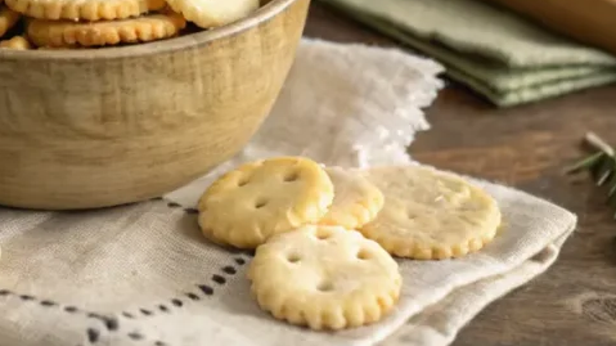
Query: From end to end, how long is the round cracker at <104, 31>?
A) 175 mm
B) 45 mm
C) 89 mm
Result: B) 45 mm
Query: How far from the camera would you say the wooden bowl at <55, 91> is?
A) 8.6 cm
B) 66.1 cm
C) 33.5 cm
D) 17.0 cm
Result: B) 66.1 cm
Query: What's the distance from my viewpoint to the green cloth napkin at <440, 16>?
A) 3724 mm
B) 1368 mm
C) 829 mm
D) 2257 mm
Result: C) 829 mm
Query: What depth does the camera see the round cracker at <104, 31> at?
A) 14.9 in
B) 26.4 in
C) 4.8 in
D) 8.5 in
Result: B) 26.4 in
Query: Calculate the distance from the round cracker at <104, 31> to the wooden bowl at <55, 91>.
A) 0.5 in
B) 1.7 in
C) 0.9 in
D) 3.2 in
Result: C) 0.9 in
